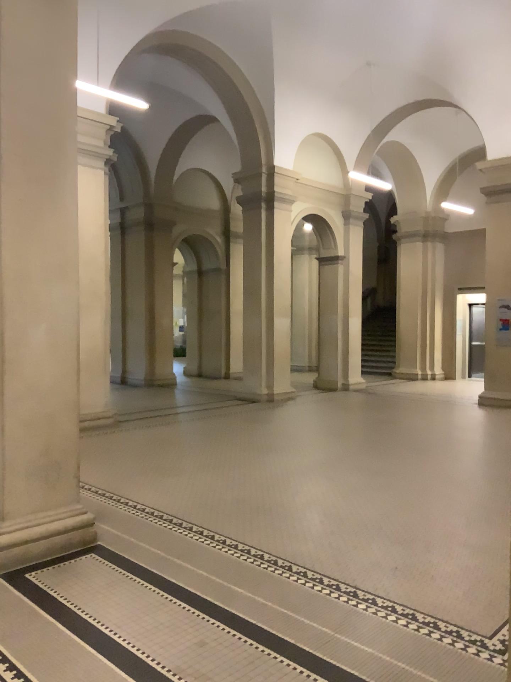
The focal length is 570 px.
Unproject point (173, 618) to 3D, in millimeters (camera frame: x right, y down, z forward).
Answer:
(-430, 1502, 3006)

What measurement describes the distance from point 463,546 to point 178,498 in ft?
7.54

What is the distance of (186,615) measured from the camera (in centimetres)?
303

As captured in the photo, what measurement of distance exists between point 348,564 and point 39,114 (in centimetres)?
361

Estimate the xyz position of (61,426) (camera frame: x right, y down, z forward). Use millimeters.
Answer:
(-1346, 646, 3965)

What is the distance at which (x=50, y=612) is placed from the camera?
3080 mm

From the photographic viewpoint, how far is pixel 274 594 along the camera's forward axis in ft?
10.7

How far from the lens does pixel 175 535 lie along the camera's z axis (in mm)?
4164

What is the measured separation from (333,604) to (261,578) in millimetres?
512

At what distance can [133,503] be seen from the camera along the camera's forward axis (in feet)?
15.6

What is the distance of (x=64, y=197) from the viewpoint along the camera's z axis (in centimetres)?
394

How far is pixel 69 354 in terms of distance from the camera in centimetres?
398

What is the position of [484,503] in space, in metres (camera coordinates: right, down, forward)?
(1.94, 1.43, 4.80)

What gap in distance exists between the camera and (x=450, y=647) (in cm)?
273

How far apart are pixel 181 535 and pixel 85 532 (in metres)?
0.68

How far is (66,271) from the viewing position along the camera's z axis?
13.0ft

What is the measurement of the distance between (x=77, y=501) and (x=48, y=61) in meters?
3.09
